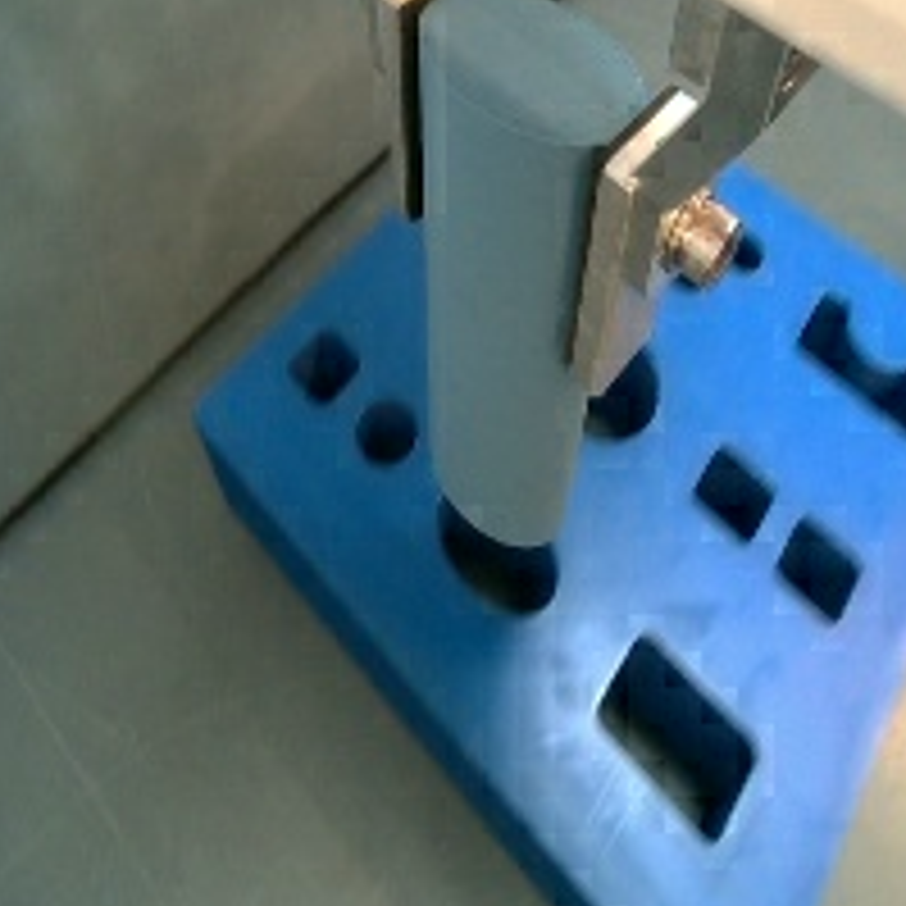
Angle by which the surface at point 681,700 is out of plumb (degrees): 1°
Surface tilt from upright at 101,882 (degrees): 90°
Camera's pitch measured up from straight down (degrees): 30°
